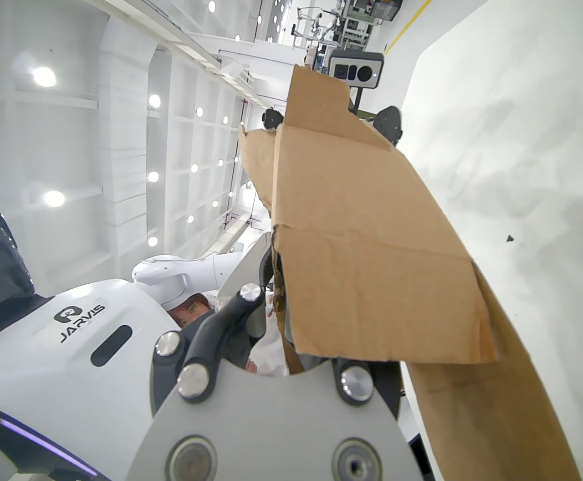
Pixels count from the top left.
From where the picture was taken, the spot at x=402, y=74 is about 193cm away.
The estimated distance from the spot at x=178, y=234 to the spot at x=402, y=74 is 493cm.
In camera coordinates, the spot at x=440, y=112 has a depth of 38cm.
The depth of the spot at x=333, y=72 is 27cm.
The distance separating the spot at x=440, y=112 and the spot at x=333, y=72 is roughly 24cm.
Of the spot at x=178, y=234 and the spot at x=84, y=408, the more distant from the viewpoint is the spot at x=178, y=234.
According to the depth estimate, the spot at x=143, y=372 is 30cm from the camera.
